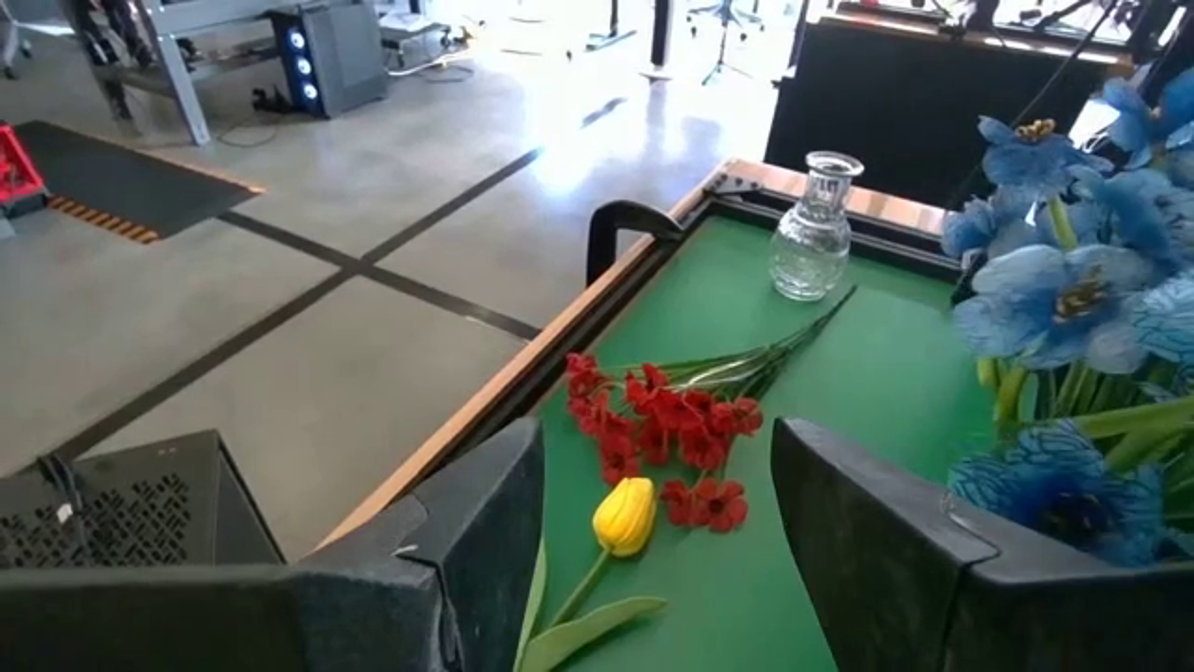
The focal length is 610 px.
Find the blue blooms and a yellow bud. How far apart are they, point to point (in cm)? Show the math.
Blue blooms: at (1073, 307), depth ~ 11.6 cm
Yellow bud: at (625, 514), depth ~ 37.2 cm
Difference across the image ~ 13.6 cm
Depth difference = 37.2 - 11.6 = 25.6 cm
Straight-line distance = sqrt(difference across the image**2 + depth difference**2) = sqrt(13.6**2 + 25.6**2) = 29.0 cm
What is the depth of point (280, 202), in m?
2.50
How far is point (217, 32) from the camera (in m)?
3.23
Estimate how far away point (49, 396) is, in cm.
161.0
